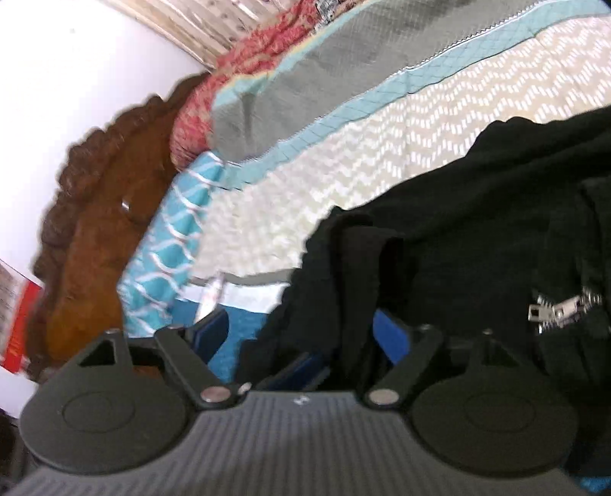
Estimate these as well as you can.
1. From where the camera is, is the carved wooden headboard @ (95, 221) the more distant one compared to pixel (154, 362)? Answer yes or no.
Yes
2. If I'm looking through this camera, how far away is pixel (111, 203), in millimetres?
Approximately 864 mm.
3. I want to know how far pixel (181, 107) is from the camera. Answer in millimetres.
The camera is 1109 mm from pixel (181, 107).
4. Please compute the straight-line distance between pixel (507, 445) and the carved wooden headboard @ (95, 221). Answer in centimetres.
It comes to 111.3 cm.
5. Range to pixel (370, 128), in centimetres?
The depth is 40.0 cm.
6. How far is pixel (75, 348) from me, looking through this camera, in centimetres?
66.9 cm, roughly.
